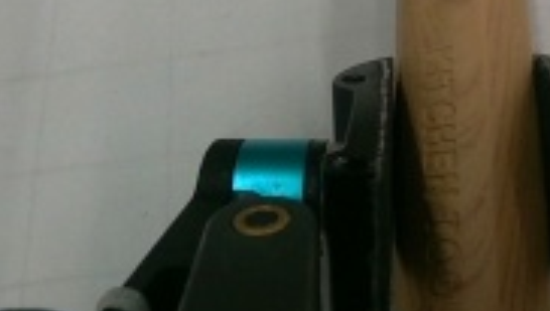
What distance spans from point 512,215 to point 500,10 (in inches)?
1.15

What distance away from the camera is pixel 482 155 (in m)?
0.079

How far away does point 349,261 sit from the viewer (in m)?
0.069

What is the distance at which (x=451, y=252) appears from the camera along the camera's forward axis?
7.5 cm

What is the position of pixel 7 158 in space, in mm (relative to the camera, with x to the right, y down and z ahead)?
(-47, 0, 128)

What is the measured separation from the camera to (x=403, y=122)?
8.7 cm

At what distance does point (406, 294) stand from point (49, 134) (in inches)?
3.05

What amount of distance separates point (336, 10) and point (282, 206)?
0.068 metres

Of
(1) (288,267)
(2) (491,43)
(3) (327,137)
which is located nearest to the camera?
(1) (288,267)

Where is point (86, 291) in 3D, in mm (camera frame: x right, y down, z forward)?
(-29, 22, 116)

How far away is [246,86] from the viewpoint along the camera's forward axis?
4.87 inches

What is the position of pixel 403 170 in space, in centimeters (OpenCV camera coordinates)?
(1.7, 0.2, 8.4)

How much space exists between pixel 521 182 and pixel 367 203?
2.3cm

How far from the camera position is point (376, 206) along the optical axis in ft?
0.222

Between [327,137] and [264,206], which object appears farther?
[327,137]

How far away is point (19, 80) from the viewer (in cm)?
13.4

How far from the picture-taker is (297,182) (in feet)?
0.249

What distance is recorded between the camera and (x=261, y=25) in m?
0.128

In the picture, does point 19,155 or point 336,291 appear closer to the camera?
point 336,291

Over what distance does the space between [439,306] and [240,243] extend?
0.026 metres

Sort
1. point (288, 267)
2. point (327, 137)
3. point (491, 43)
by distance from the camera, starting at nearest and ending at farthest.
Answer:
point (288, 267) → point (491, 43) → point (327, 137)

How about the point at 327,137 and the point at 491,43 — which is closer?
the point at 491,43

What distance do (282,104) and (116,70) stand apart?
0.109 feet
